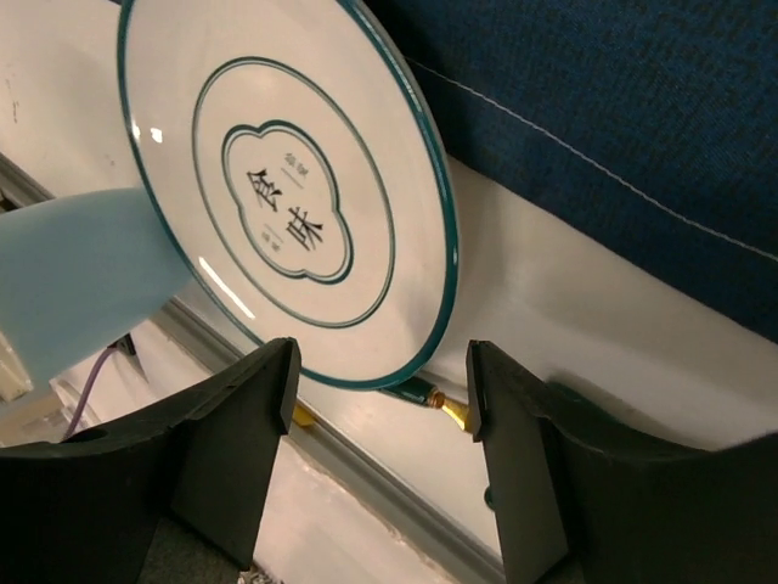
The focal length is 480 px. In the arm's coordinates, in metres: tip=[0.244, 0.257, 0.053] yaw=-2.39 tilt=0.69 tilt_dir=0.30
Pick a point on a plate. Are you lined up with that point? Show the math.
Plate: pixel (287, 149)
Going straight down, the gripper lands at: (440, 299)
Gap right in the image ≈ -0.077 m
Gap up in the image ≈ 0.039 m
Image right, in the arm's axes = (cos(yaw), sin(yaw)) = (cos(-2.39), sin(-2.39)) = (-0.731, -0.683)
Image up, in the arm's axes = (-sin(yaw), cos(yaw)) = (0.683, -0.731)
Move = gap right × image right + gap up × image up = -0.077 × (-0.731, -0.683) + 0.039 × (0.683, -0.731) = (0.083, 0.024) m
Goal = tip + move = (0.244, 0.257) + (0.083, 0.024) = (0.327, 0.281) m
Length of the move = √(0.083² + 0.024²) = 0.086 m
Lined up (within 0.02 m)? 0.086 ≥ 0.02, so no
